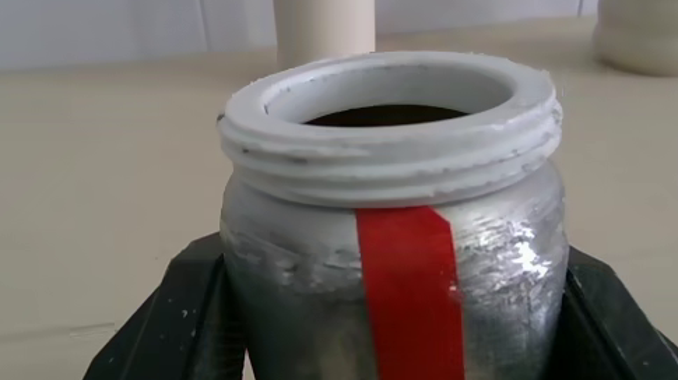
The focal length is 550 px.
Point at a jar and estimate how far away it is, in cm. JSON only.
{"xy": [404, 159], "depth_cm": 5.8}
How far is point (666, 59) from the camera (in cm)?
43.6
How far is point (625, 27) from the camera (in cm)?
44.3
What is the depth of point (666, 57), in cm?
43.5
